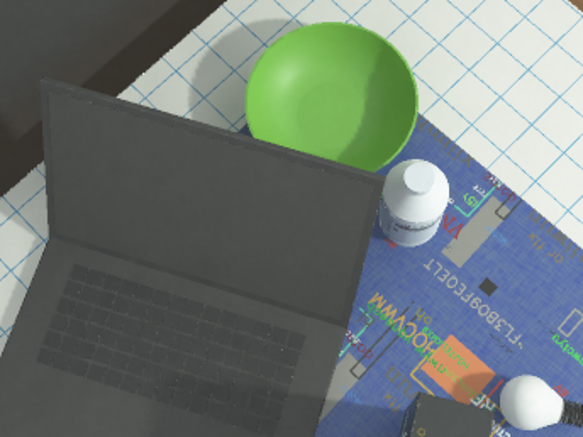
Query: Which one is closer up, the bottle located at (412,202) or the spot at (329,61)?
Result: The bottle located at (412,202).
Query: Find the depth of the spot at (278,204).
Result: 944 mm.
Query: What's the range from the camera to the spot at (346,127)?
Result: 1104 mm.
